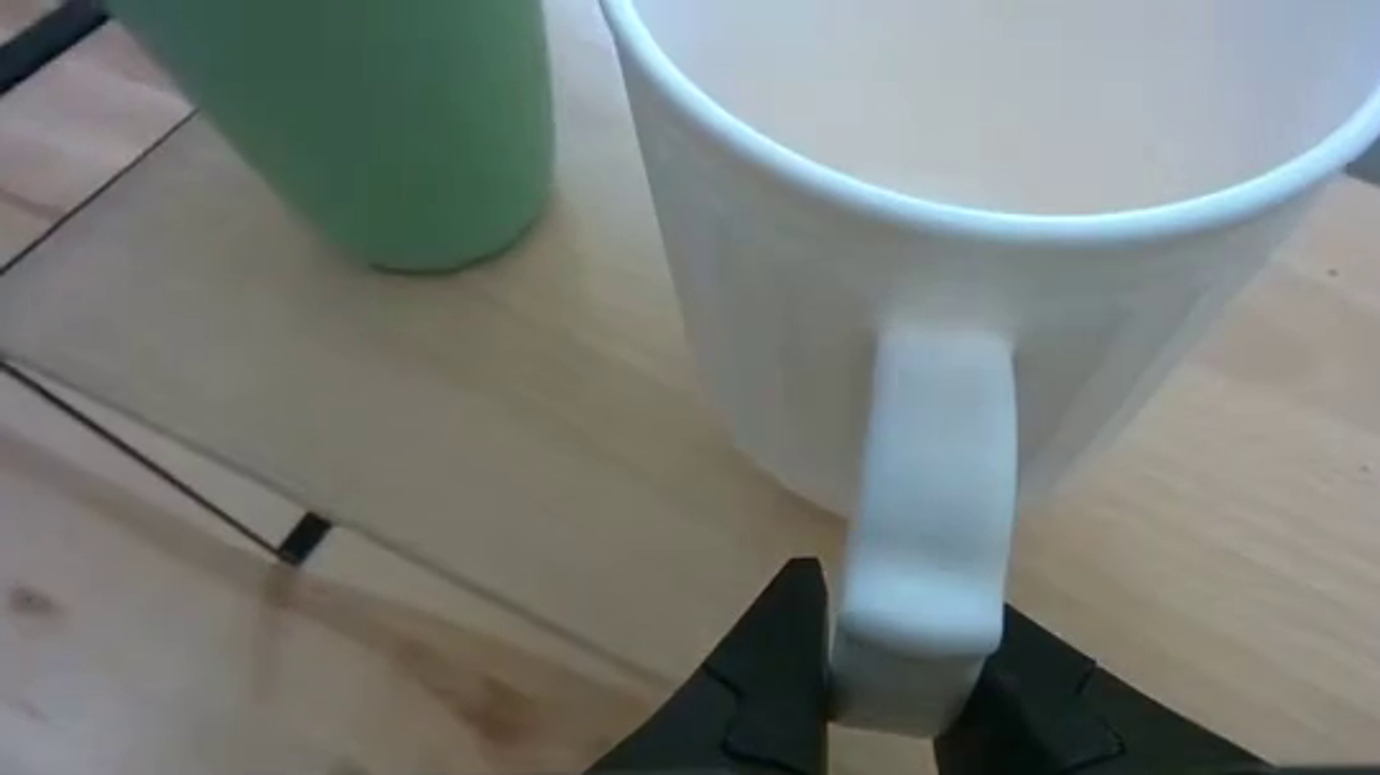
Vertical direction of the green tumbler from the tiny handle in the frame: up
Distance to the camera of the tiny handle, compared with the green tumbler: closer.
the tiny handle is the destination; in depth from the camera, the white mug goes closer
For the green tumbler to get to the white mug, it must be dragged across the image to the right.
